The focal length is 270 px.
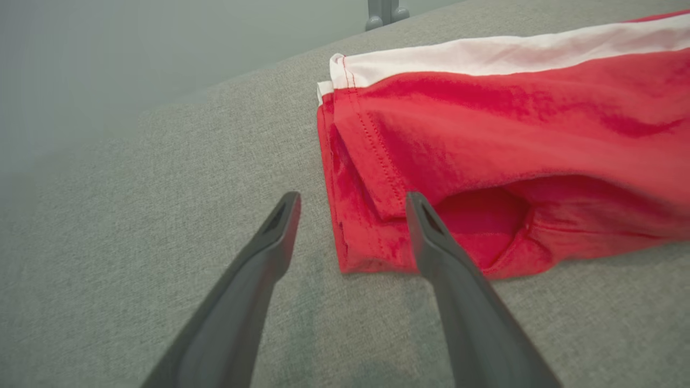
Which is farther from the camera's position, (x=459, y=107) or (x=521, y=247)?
(x=459, y=107)

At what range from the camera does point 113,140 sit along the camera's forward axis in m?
0.238

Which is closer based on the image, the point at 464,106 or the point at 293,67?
the point at 464,106

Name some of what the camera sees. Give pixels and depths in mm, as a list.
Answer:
- garment [484,124]: 149 mm

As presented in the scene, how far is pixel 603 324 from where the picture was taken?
109 mm

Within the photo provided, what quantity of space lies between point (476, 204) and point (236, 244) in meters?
0.135

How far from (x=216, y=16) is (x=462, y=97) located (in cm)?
47.8

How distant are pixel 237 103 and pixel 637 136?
0.282 metres

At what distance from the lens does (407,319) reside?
0.120 m

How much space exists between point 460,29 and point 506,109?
5.87 inches

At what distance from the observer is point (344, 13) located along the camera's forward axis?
1.745ft

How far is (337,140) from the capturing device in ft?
0.558

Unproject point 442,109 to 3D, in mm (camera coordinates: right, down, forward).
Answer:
(61, -48, 164)

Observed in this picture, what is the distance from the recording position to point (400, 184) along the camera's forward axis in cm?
13.7

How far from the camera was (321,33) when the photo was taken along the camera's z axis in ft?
1.781

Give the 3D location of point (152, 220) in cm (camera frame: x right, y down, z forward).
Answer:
(-12.8, 2.3, 17.1)

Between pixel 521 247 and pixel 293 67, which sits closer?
pixel 521 247

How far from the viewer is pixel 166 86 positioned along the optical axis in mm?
504
